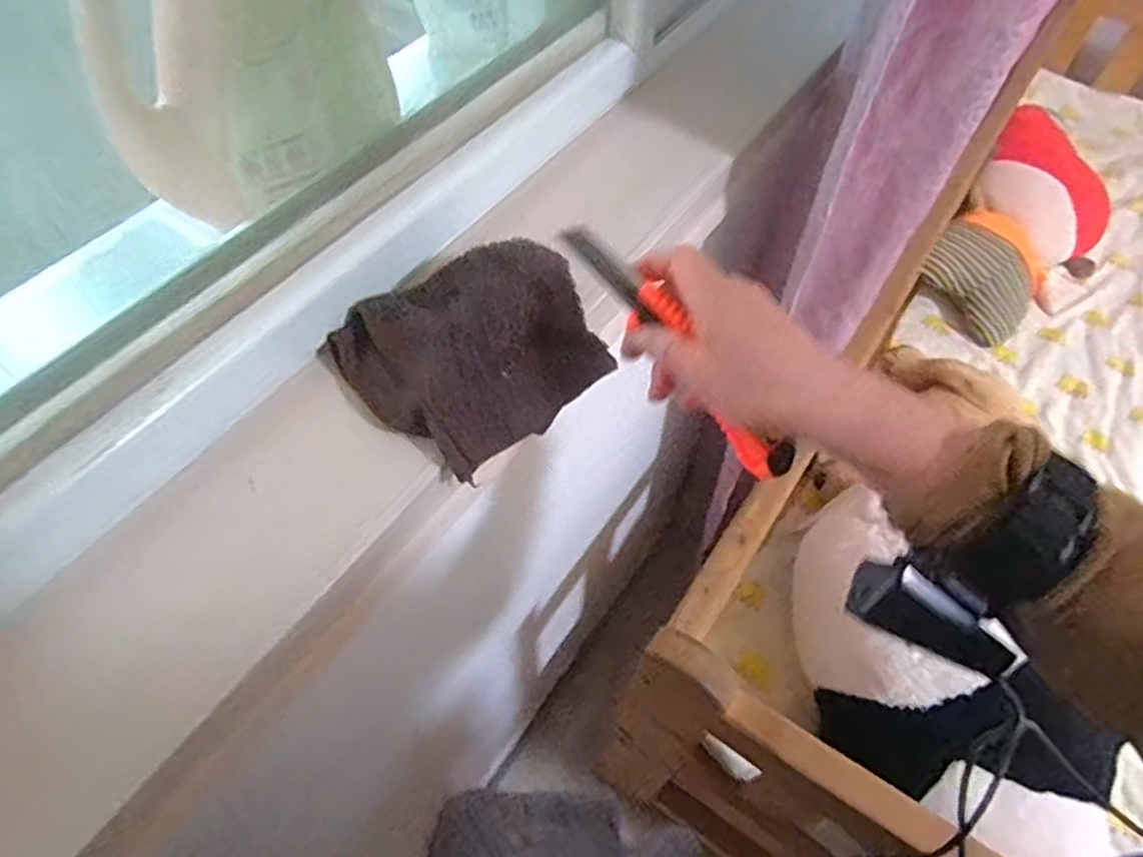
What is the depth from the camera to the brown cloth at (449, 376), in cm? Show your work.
Edges: (355, 405), (567, 260)
Physical size across the view ≈ 15.3 cm
Size in pixels = √((567 - 355)² + (405 - 260)²) = 257 px
Focal length ≈ 720 px
Distance = focal length × physical size / size in pixels = 720 × 15.3 / 257 = 42.9 cm
